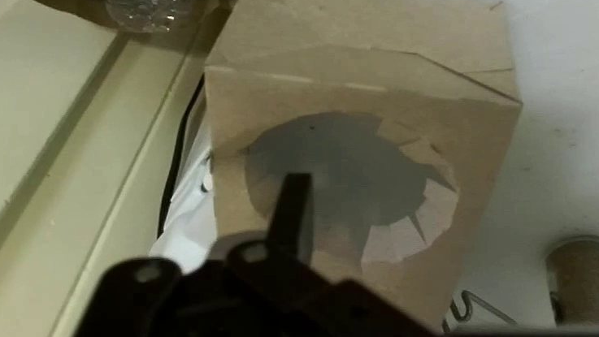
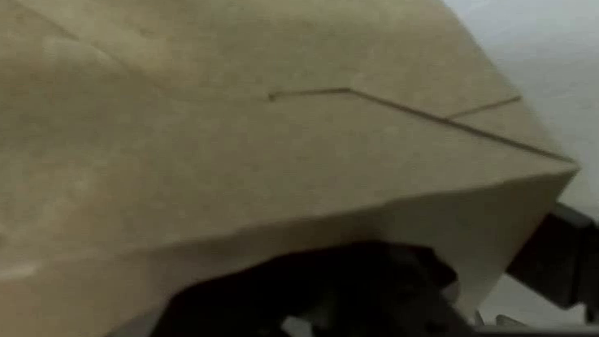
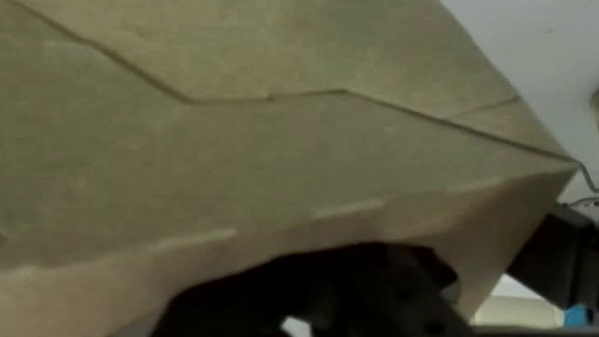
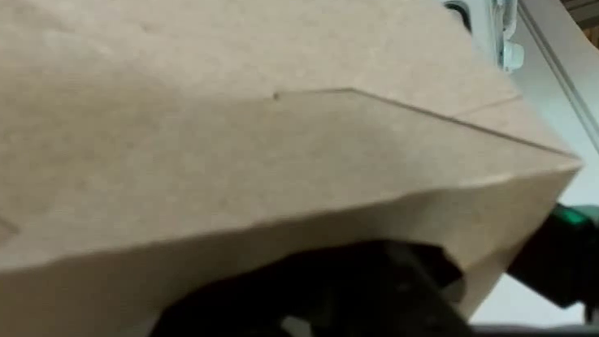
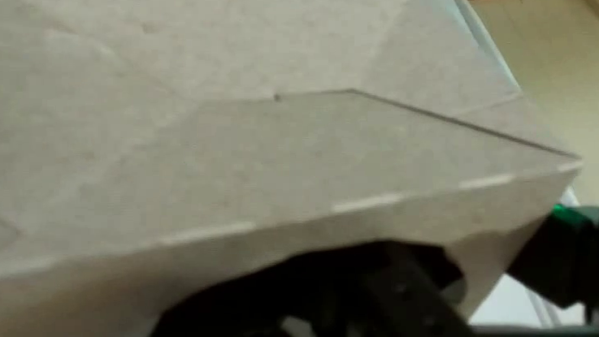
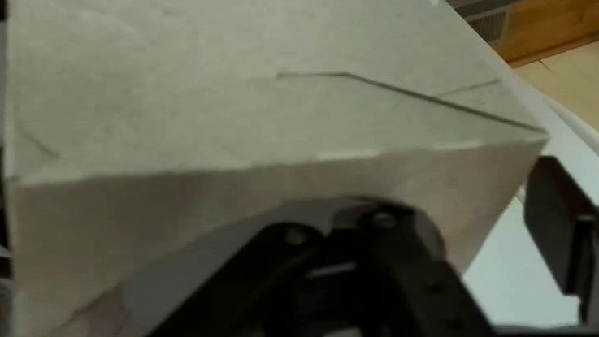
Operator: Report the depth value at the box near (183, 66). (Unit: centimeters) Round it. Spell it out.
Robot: Thirteen centimetres
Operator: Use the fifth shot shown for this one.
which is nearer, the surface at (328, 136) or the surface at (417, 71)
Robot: The surface at (328, 136)
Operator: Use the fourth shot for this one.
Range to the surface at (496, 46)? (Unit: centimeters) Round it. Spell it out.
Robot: Eighty-six centimetres
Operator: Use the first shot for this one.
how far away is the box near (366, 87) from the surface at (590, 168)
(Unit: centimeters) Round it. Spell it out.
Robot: Seventeen centimetres
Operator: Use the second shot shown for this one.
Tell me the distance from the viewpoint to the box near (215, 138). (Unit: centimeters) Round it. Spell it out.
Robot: Eleven centimetres
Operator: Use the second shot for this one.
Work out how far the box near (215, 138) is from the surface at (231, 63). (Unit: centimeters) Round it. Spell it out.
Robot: Two centimetres
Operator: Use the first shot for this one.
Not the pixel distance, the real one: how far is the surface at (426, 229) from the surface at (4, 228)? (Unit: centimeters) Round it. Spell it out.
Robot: Thirty centimetres
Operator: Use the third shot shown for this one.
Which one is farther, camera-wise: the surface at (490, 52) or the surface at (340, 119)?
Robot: The surface at (490, 52)
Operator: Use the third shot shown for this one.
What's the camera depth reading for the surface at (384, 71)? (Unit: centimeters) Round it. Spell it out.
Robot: Fourteen centimetres
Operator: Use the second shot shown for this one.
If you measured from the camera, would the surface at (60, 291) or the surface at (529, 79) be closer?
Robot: The surface at (60, 291)
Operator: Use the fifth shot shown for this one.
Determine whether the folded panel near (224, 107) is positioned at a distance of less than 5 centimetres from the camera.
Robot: No
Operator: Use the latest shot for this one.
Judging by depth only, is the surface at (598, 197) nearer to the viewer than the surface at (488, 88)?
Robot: No
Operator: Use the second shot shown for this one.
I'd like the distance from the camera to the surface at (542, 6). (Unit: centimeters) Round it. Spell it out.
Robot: Eighteen centimetres
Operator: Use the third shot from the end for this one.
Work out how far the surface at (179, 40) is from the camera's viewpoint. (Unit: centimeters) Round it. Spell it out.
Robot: Thirteen centimetres
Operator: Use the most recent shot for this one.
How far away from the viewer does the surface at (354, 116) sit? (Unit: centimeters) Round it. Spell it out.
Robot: Twelve centimetres
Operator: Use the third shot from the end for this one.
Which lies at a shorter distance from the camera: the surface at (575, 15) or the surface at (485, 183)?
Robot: The surface at (485, 183)
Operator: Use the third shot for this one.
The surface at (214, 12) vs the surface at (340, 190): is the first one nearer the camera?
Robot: No
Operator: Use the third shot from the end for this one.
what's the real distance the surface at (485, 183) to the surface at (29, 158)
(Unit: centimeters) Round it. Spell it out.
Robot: Eight centimetres
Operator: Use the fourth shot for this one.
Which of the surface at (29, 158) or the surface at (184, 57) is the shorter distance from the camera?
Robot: The surface at (29, 158)
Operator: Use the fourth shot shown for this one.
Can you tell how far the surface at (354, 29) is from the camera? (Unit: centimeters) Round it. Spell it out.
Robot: Fifteen centimetres
